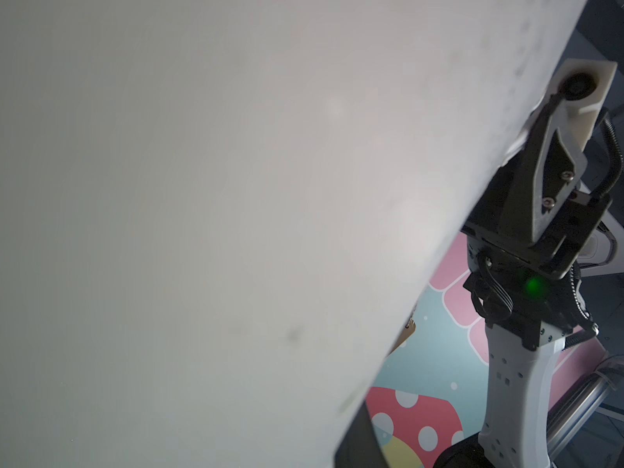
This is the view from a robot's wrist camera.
Operator: For this image, is the point at <499, 341> less than 200 millimetres away from the camera?
(a) No (b) Yes
Robot: a
Operator: depth from camera for the point at <530, 155>
(a) 125 millimetres (b) 220 millimetres
Robot: a
Operator: Is the distance from the camera to the point at <551, 209> smaller than the distance from the camera to the point at <517, 449>?
(a) Yes (b) No
Robot: a
Operator: What depth would a depth sensor at the camera report for the point at <445, 405>?
(a) 621 millimetres (b) 1049 millimetres
Robot: a
Operator: Any idea how far the point at <445, 405> is from the point at <530, 155>?
(a) 689 millimetres (b) 1017 millimetres
Robot: a
Operator: The point at <544, 449> — depth?
(a) 584 millimetres (b) 287 millimetres
Robot: b
